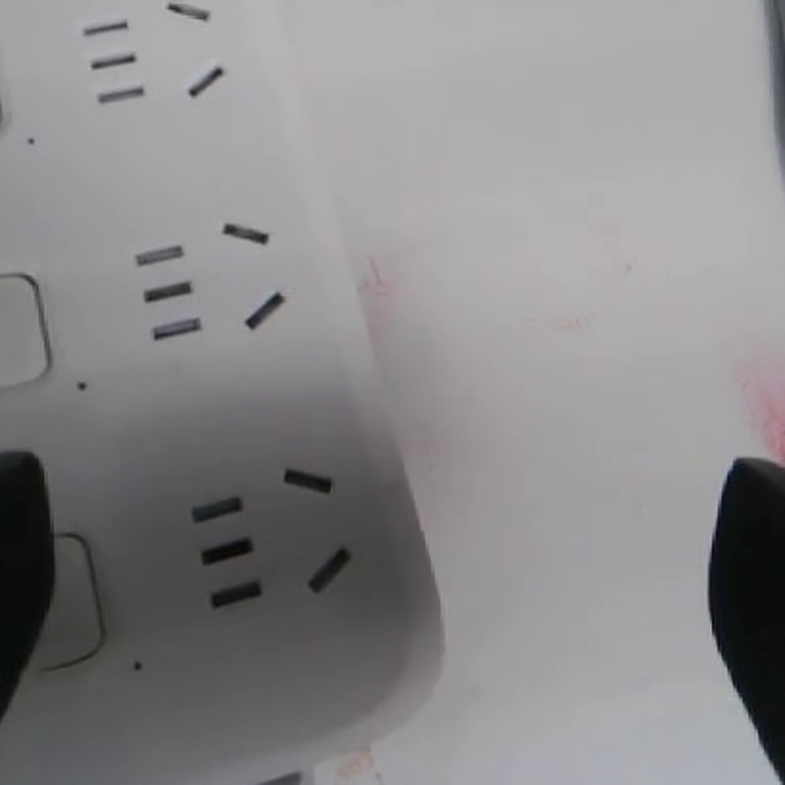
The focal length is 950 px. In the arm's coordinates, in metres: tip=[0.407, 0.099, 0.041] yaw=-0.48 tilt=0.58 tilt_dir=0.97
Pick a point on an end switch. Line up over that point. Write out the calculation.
End switch: at (79, 607)
Going straight down, the gripper lands at: (366, 563)
Error right in the image ≈ -0.040 m
Error up in the image ≈ -0.006 m
Image right, in the arm's axes = (cos(yaw), sin(yaw)) = (cos(-0.48), sin(-0.48)) = (0.887, -0.462)
Image up, in the arm's axes = (-sin(yaw), cos(yaw)) = (0.462, 0.887)
Move = error right * image right + error up * image up = -0.040 * (0.887, -0.462) + (-0.006) * (0.462, 0.887) = (-0.038, 0.013) m
Goal = tip + move = (0.407, 0.099) + (-0.038, 0.013) = (0.369, 0.112) m
Distance to move = sqrt((-0.038)^2 + 0.013^2) = 0.040 m
Lined up already (within 0.02 m)? 0.040 >= 0.02, so no
